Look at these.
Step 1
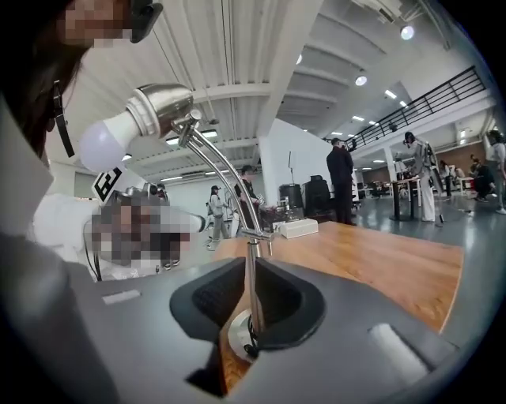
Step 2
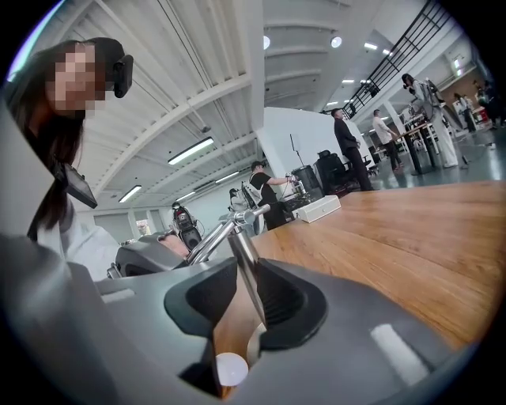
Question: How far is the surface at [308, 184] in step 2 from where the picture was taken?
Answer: 2.9 m

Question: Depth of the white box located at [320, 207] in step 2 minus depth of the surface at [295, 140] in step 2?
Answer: -1.9 m

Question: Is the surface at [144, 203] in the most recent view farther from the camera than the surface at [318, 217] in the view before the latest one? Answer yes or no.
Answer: Yes

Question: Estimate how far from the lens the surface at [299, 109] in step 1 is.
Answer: 5.5 m

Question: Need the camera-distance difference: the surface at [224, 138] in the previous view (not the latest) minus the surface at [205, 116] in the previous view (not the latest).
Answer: 1.1 m

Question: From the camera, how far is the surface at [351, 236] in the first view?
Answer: 0.6 m

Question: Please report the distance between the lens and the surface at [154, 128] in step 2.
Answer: 1.6 m

